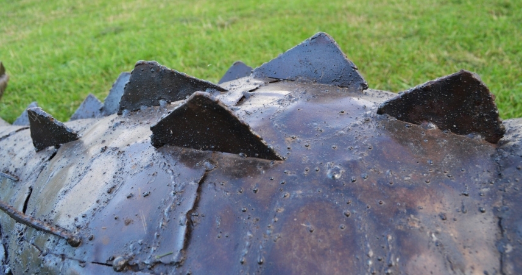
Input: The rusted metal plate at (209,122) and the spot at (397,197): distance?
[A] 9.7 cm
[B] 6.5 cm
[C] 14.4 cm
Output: [C] 14.4 cm
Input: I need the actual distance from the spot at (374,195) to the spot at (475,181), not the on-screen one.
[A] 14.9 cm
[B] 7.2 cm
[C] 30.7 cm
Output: [B] 7.2 cm
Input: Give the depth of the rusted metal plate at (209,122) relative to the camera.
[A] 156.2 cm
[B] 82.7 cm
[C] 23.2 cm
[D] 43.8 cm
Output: [D] 43.8 cm
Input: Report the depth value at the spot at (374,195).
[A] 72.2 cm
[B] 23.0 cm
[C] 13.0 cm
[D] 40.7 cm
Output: [D] 40.7 cm
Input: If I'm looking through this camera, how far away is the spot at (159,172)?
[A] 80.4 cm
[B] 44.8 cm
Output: [B] 44.8 cm
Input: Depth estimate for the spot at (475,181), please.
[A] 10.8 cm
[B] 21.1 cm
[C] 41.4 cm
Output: [C] 41.4 cm
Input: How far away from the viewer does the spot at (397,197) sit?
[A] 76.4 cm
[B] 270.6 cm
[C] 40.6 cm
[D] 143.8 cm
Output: [C] 40.6 cm
